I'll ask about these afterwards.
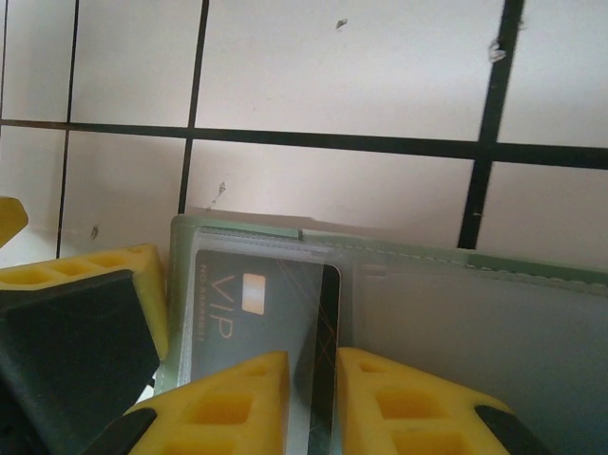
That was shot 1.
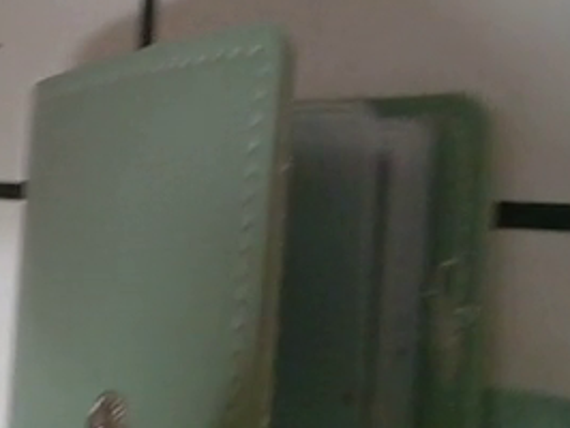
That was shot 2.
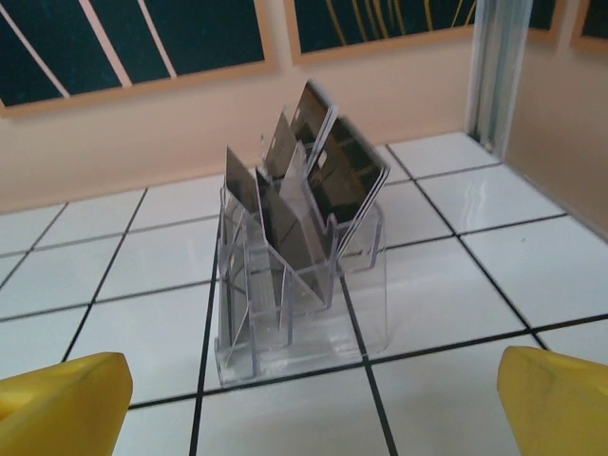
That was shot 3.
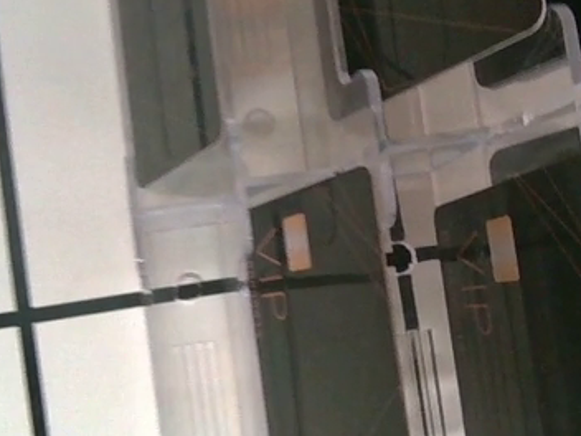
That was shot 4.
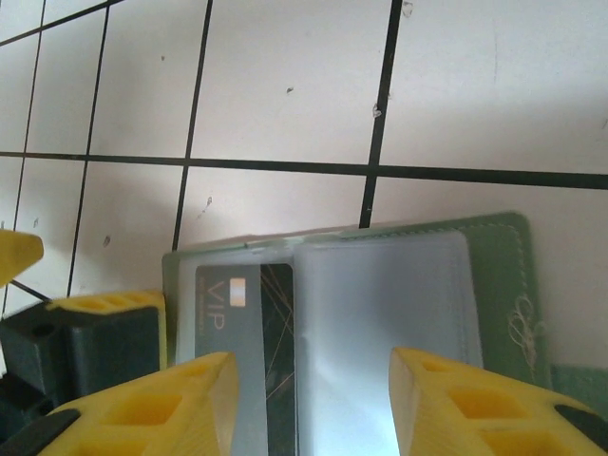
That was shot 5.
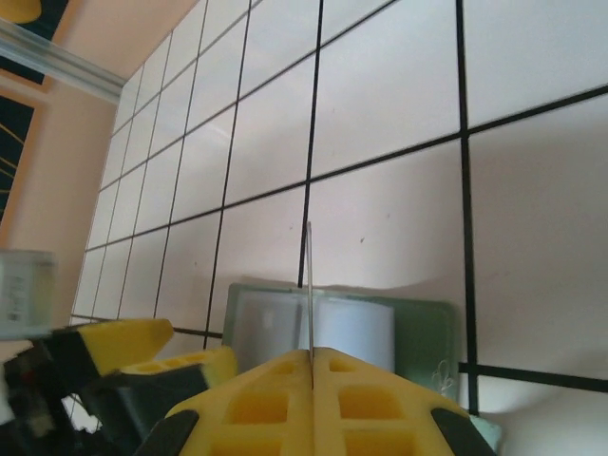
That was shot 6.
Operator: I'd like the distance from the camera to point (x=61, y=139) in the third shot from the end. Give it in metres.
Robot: ~0.182 m.
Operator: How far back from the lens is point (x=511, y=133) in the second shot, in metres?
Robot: ~0.127 m.
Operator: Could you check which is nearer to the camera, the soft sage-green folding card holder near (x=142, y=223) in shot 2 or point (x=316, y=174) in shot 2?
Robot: The soft sage-green folding card holder near (x=142, y=223) in shot 2.
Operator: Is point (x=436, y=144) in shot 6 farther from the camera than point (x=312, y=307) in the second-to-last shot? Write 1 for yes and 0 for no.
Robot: 1
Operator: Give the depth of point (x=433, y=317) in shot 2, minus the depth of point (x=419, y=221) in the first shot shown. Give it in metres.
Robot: 0.042 m.
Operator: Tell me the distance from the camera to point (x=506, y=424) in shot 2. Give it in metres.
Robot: ~0.125 m.
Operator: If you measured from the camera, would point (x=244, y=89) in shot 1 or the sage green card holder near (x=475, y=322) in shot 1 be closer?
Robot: The sage green card holder near (x=475, y=322) in shot 1.
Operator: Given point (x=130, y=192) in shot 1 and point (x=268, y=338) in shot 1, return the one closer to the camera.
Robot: Point (x=268, y=338) in shot 1.
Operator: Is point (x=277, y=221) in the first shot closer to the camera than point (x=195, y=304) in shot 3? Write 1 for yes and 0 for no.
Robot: 1
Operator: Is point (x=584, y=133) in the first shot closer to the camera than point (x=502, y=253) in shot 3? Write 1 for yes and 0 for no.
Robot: 1
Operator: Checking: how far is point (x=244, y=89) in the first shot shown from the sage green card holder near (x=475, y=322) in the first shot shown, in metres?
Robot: ~0.095 m.
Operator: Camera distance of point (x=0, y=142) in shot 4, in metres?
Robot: ~0.182 m.
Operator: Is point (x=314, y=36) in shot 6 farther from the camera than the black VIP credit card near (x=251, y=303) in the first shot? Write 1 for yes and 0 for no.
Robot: 1
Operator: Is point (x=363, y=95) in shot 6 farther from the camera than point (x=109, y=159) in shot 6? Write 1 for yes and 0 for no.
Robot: 0
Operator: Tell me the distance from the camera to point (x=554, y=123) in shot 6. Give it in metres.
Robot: ~0.142 m.
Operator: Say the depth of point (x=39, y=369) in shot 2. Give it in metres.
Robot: ~0.127 m.
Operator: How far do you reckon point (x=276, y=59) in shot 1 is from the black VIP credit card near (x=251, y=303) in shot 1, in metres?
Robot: ~0.074 m.
